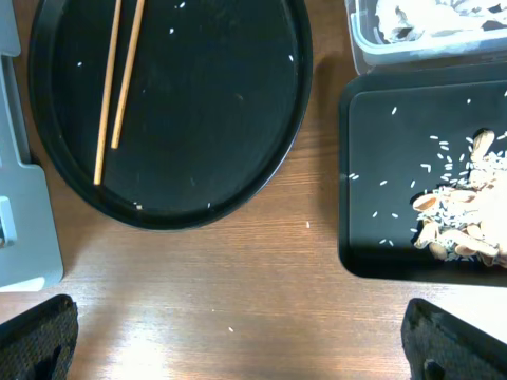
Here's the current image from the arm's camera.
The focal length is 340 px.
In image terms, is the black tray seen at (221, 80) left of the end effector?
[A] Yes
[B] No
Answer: [A]
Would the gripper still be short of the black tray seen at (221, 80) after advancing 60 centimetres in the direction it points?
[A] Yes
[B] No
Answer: [B]
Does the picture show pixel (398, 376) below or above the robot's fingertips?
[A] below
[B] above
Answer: [A]
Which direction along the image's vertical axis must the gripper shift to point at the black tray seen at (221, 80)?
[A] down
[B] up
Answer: [B]
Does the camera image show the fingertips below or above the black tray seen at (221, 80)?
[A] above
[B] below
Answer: [B]
